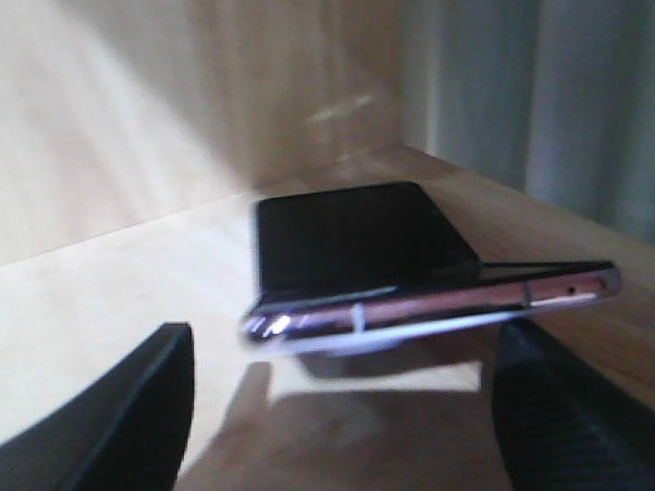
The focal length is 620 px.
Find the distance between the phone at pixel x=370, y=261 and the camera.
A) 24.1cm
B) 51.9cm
A
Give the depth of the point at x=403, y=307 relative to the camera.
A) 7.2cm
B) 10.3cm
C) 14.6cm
C
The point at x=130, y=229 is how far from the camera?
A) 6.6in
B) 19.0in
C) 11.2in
C
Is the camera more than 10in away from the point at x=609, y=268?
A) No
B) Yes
A
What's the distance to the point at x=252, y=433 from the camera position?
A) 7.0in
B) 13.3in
A
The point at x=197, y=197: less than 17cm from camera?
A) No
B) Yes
A
